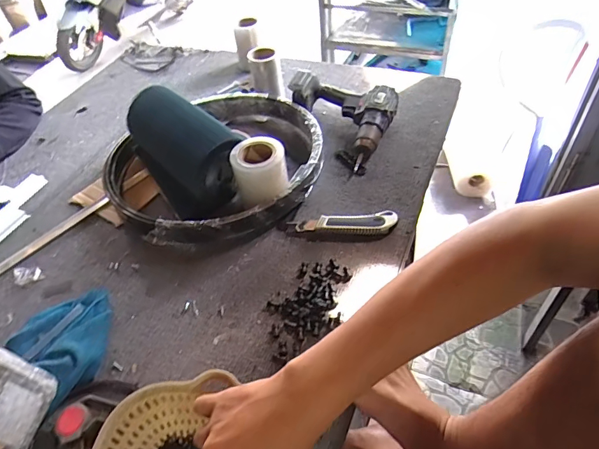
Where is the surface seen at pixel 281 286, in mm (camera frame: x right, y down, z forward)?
(-26, 89, 598)

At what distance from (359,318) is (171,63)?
1014 millimetres

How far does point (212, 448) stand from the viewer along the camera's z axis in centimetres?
34.6

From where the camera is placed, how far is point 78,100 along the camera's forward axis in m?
1.048

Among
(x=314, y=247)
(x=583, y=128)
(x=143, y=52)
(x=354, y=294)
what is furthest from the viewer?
(x=583, y=128)

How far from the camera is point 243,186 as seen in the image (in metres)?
0.659

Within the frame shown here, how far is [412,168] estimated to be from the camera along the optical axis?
0.731 metres

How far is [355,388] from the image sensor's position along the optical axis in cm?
32.9

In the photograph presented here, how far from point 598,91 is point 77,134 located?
1.693 meters

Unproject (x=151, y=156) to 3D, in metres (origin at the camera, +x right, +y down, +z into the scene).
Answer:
(-0.264, -0.121, 0.747)

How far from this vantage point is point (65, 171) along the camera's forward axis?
2.747 ft

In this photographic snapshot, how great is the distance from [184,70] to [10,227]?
0.568m

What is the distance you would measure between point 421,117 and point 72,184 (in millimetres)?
691

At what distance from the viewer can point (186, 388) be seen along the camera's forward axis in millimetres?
422

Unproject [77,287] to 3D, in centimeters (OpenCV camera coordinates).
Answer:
(-33.5, 9.5, 63.5)

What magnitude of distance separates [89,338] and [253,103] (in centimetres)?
53.9

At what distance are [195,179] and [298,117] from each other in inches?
10.20

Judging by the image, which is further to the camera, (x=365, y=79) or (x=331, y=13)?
(x=331, y=13)

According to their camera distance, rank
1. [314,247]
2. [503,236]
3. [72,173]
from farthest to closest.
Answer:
[72,173], [314,247], [503,236]

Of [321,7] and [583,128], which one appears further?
[321,7]

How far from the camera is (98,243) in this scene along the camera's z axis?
2.258 ft

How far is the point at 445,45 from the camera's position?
7.408 feet

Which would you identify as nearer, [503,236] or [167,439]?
[503,236]
